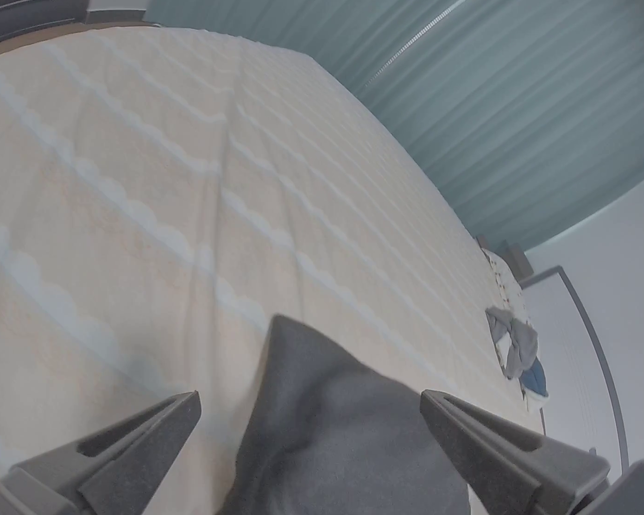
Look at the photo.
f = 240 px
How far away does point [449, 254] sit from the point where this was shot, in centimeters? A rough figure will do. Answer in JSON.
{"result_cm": 65}
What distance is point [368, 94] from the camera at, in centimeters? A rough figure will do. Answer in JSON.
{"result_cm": 124}
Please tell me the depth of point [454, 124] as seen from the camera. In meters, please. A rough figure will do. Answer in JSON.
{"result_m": 1.24}
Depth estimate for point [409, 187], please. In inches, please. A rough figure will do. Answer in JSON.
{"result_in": 28}
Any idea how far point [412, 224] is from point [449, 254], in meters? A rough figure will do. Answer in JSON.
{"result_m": 0.22}
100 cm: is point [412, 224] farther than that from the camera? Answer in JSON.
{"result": false}
